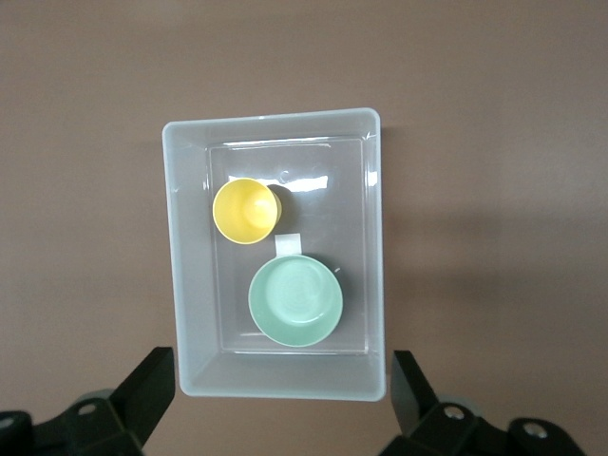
Question: How far does the camera sit from the yellow cup seen at x=248, y=208?
Answer: about 0.507 m

Question: Please report the distance between the lens and the pale mint-green bowl seen at x=294, y=292.
Answer: about 0.513 m

Question: Could a parallel gripper set to 0.06 m close around the pale mint-green bowl seen at x=294, y=292?
Answer: no

